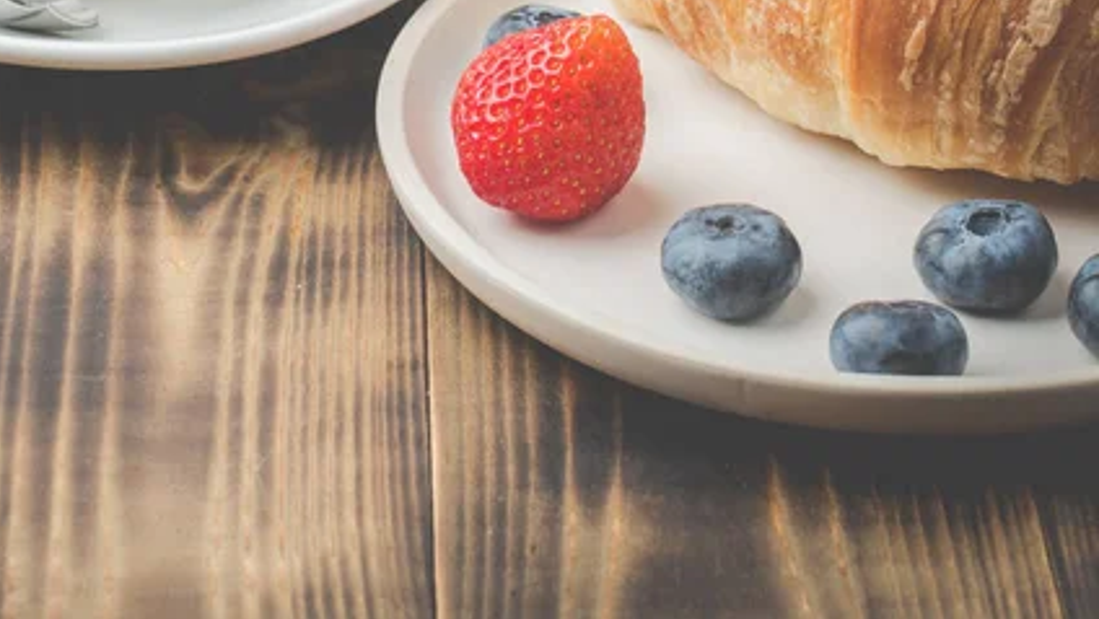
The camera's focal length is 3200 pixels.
From the lens, the white saucer near (174, 24) is about 23.6 inches away.
The segment joining the blueberry near (898, 340) and the white saucer near (174, 24) has a length of 6.4 inches.
As far as I can tell, the blueberry near (898, 340) is 19.7 inches from the camera.
The camera sees the red strawberry near (550, 117) at a depth of 21.2 inches.
The distance between the lens and the surface at (1056, 32) is 21.2 inches.
The distance between the lens and the surface at (268, 268) is 21.6 inches.
Seen from the camera, the surface at (361, 413) lies at a depth of 20.4 inches.
